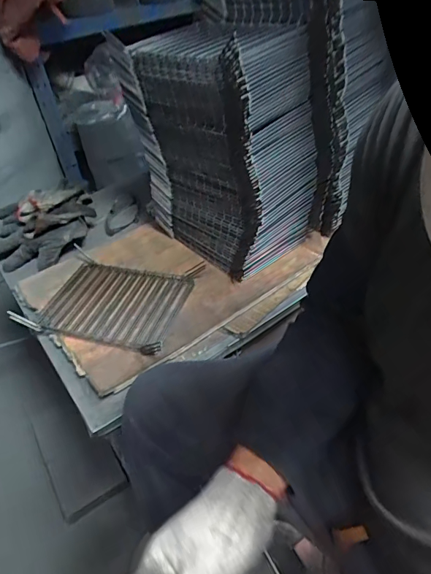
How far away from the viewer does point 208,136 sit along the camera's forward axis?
2.337 feet

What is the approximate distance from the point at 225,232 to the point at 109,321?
276mm

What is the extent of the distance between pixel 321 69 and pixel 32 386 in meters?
1.117

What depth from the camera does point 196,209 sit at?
0.850 m

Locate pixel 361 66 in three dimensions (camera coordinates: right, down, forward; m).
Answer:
(0.269, -0.406, 0.772)

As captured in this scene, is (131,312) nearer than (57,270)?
Yes

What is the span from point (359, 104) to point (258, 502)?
0.709 metres

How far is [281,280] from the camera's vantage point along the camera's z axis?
0.824 metres

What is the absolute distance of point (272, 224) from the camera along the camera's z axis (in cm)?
78.6

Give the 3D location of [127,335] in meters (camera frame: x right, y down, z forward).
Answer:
(-0.153, 0.085, 0.732)

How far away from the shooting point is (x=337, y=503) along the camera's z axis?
465mm

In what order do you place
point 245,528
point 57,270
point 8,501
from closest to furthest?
point 245,528, point 57,270, point 8,501

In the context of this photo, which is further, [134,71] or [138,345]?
[134,71]

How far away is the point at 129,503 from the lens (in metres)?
0.997

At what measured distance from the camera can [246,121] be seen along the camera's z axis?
0.632 metres

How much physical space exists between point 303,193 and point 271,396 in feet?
1.644

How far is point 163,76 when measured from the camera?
28.76 inches

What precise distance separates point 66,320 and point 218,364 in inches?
12.50

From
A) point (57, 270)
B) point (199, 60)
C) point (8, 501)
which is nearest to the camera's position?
point (199, 60)

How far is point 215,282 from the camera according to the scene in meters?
0.829

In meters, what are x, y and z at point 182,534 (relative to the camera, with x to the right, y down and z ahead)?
(-0.028, 0.208, 0.353)

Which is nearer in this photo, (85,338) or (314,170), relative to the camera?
(85,338)

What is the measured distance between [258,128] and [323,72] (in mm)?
183
